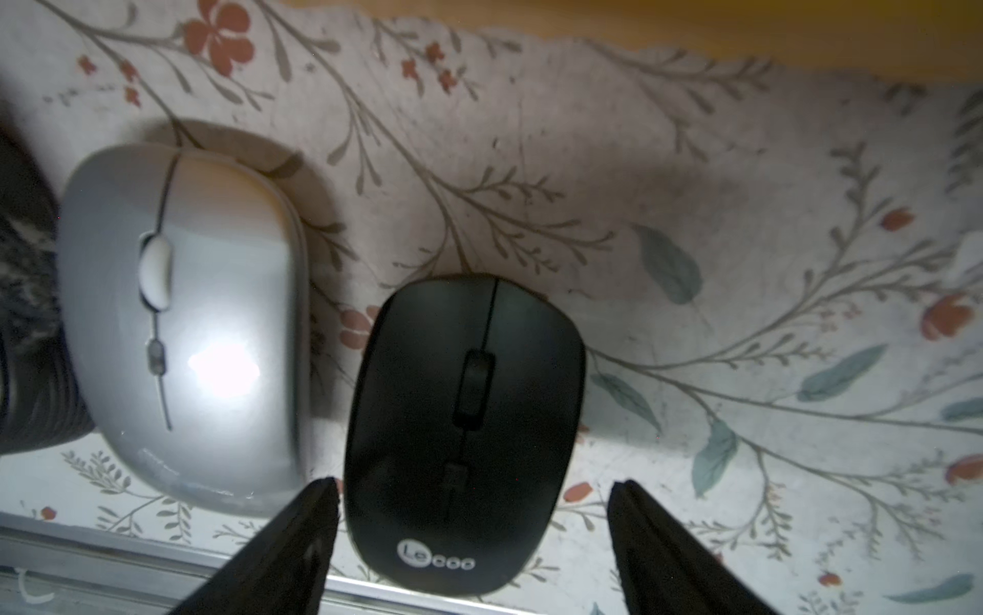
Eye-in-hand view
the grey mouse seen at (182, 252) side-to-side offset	left by 0.06m
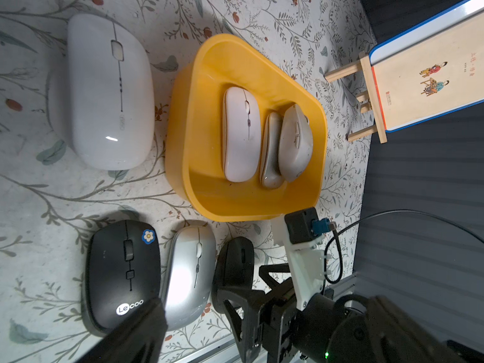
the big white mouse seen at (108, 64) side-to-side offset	left by 0.12m
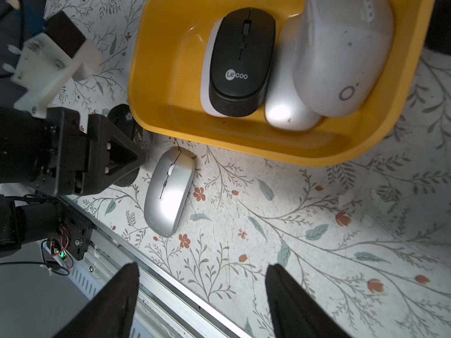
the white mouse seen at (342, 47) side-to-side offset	right by 0.10m
